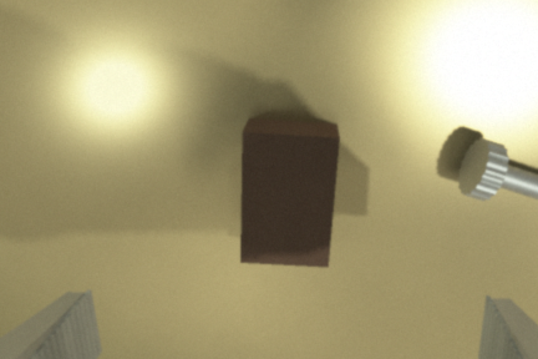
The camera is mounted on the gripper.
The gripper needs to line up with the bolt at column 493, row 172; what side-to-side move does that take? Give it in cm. 5.9 cm right, more or less.
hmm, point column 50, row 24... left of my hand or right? For point column 50, row 24, it's left.
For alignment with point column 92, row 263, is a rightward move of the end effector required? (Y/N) N.
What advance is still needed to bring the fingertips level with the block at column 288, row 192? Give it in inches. That'd be 1.7 in.
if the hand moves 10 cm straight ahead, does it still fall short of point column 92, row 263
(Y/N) N.
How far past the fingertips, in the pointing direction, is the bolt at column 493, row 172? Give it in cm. 4.2 cm along the approach axis.
